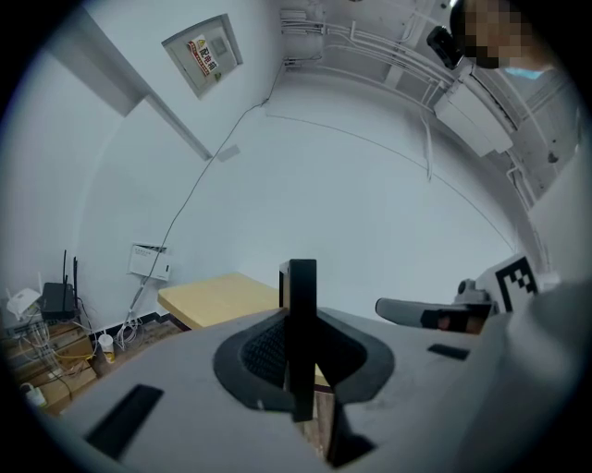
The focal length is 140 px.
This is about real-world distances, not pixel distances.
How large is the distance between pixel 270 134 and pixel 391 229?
4.030 feet

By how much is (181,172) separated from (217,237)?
532 mm

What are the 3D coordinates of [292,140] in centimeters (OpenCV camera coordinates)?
(-4.1, -77.8, 100.3)

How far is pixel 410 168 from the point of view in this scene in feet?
3.097

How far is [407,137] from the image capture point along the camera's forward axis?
984 millimetres

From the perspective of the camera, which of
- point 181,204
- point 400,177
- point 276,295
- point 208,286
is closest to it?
point 208,286

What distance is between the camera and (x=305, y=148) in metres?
0.990

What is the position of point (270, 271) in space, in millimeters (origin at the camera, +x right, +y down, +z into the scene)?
(-178, 228, 891)

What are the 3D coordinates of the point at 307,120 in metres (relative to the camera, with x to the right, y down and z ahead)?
(0.087, -1.033, 1.028)

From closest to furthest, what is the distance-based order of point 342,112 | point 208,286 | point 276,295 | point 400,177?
point 208,286, point 276,295, point 400,177, point 342,112

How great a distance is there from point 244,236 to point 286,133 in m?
0.917

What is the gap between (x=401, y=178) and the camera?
93.5 centimetres

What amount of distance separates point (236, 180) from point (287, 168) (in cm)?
39.9

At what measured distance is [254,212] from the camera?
3.085 ft

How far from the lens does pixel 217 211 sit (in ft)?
3.122

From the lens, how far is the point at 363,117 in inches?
40.10

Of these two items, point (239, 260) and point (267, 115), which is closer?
point (239, 260)

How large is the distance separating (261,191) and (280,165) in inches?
9.81

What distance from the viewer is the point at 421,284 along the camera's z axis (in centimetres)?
83.5

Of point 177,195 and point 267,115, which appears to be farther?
point 267,115

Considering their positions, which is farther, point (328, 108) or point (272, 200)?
point (328, 108)

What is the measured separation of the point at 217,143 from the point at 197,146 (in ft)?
0.533

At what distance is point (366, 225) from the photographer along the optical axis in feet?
2.960
